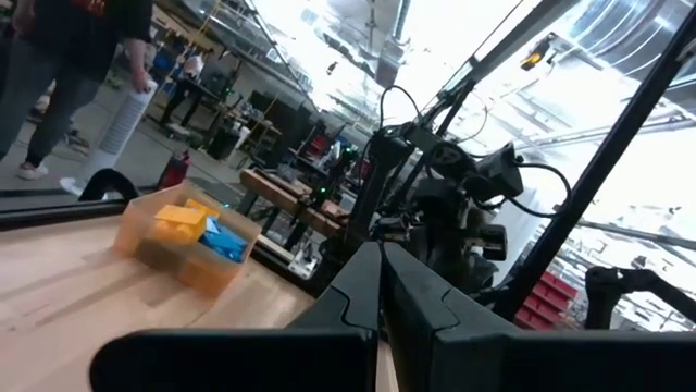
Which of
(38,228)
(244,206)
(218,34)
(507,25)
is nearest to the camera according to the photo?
(38,228)

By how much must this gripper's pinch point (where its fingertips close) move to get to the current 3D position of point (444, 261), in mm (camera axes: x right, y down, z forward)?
(119, 67, 375)

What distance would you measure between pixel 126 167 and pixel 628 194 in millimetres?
5736

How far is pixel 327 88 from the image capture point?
5.282m

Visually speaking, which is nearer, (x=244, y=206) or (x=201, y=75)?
(x=244, y=206)

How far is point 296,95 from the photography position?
5308 millimetres

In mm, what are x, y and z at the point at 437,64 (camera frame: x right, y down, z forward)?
(1107, -1702, 4456)

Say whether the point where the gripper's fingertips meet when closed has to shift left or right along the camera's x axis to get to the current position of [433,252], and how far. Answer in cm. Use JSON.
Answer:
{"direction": "right", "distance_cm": 10.5}

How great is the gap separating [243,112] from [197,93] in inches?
28.23

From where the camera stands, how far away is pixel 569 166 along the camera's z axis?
175.50 inches

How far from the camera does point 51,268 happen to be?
1.282 ft

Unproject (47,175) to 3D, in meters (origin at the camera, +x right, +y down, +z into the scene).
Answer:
(-2.081, -0.160, 2.394)

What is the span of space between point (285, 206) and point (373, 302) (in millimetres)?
1778

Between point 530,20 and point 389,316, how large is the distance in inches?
94.13

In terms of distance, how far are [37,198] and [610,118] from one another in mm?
4766

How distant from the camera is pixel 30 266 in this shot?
1.234ft

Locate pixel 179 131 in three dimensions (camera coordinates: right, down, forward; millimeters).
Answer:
(-2548, -1015, 5246)

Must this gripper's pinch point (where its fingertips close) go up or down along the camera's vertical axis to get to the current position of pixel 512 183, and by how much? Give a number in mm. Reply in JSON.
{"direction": "up", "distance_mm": 41}

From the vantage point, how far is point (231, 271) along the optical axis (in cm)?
52.1

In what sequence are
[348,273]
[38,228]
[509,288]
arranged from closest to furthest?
[348,273], [38,228], [509,288]

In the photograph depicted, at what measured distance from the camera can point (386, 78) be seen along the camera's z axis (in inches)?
200.74

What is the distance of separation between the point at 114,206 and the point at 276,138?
490.5 cm

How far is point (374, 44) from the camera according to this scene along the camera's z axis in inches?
191.05

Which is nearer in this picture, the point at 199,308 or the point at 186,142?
the point at 199,308

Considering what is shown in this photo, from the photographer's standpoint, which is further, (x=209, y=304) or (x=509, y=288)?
(x=509, y=288)

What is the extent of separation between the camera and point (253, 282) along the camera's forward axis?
0.657 m

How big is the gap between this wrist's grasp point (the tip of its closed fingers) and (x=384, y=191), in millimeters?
683
